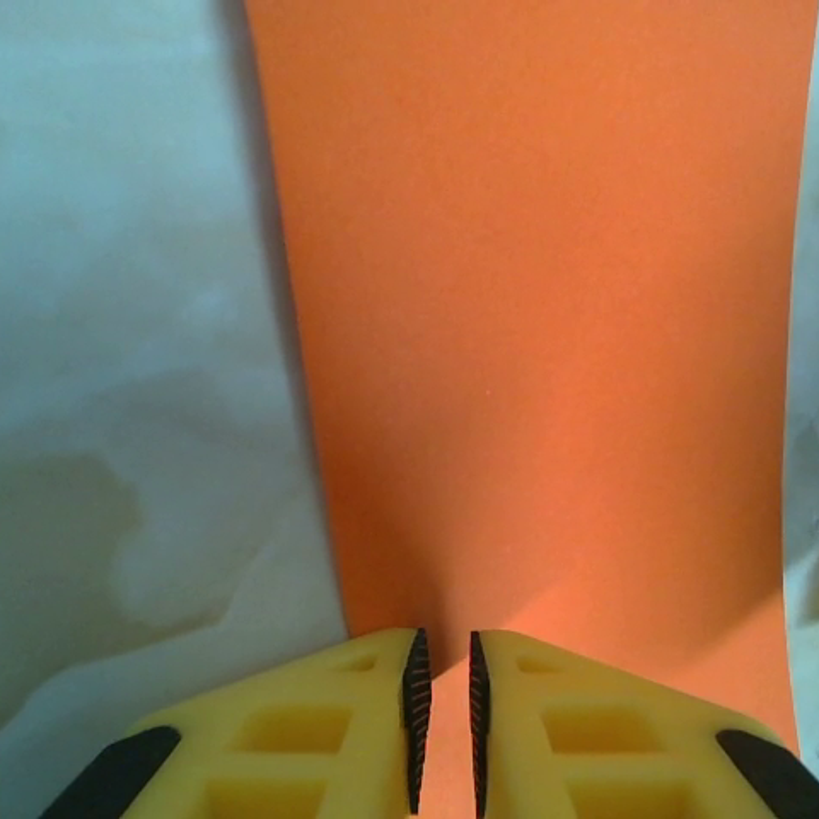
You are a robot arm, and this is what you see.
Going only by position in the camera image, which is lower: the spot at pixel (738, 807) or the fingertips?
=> In the camera image, the spot at pixel (738, 807) appears lower than the fingertips.
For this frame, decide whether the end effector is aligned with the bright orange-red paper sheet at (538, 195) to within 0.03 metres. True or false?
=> False.
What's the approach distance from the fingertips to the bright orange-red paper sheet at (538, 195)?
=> Close to 0.9 inches.
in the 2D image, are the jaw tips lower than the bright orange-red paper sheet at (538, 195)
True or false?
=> True.
